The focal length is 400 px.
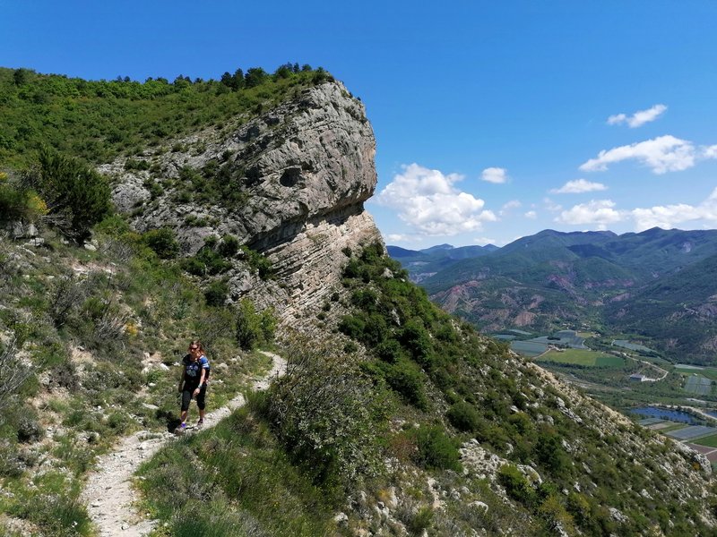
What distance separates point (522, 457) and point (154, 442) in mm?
22204

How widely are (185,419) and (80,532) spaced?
178 inches

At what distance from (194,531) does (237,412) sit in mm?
5347

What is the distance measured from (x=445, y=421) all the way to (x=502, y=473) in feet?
14.2

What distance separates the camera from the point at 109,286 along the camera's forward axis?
15625 mm

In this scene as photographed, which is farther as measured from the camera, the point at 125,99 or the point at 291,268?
the point at 125,99

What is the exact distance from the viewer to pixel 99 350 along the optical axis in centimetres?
1201

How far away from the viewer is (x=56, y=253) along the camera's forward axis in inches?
604

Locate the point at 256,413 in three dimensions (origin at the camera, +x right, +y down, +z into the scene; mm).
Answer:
(-3071, 4370, 12016)

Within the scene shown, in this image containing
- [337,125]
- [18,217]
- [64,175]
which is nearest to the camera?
[18,217]

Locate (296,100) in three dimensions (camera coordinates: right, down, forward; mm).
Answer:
(-5170, -13947, 33031)

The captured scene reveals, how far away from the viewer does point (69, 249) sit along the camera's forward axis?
1634cm

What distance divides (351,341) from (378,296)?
5546mm

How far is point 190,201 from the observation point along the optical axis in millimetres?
27141

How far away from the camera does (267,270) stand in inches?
1035

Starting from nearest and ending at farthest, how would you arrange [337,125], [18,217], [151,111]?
[18,217]
[337,125]
[151,111]

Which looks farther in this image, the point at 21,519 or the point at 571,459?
the point at 571,459

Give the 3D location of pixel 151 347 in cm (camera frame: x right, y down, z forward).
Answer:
(-729, 279, 1398)

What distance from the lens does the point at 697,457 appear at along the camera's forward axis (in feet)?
140

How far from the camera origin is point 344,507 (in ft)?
36.3

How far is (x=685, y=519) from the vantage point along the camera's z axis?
2972 cm

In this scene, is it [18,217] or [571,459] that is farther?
[571,459]

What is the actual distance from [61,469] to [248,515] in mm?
3629
